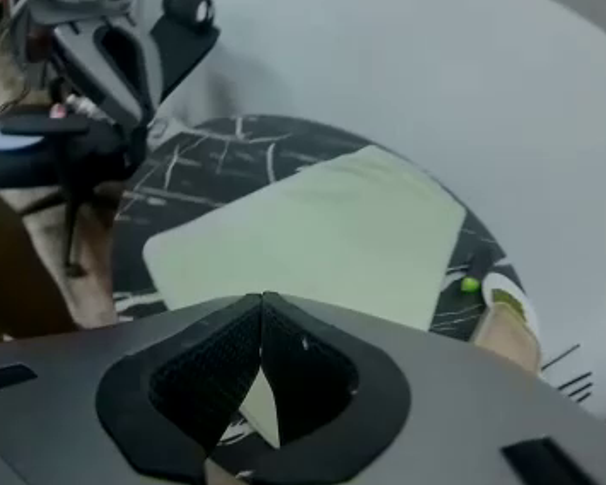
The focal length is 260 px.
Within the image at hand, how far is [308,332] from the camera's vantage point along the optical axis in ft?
0.29

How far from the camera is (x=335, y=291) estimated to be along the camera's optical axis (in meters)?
0.34

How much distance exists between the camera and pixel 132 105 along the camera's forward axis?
0.484 feet

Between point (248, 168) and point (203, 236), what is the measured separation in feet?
0.62

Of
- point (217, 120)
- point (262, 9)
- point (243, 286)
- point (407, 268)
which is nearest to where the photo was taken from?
point (243, 286)

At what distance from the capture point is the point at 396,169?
675 mm

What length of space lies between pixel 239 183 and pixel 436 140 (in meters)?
0.61

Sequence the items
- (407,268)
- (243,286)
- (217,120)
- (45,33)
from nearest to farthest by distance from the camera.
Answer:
(45,33)
(243,286)
(407,268)
(217,120)

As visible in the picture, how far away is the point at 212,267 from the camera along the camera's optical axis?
0.951 ft

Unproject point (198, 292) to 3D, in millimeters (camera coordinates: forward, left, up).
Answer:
(264, 107, -57)

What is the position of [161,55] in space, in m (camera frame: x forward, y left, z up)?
(0.665, 0.504, 0.654)

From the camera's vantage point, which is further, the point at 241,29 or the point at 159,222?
the point at 241,29

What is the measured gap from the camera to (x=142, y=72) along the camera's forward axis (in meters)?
0.16

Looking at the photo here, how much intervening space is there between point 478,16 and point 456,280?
0.66m

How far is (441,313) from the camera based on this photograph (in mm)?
386

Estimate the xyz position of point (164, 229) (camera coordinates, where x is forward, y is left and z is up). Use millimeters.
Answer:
(297, 172, 9)

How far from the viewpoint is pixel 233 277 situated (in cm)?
29.3

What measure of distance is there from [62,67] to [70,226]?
92.1 centimetres

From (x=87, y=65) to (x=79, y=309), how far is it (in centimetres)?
97.9

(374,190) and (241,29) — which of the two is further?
(241,29)

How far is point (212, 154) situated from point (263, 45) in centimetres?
71.3

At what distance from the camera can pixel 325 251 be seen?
0.38 m

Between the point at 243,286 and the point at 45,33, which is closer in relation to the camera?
the point at 45,33
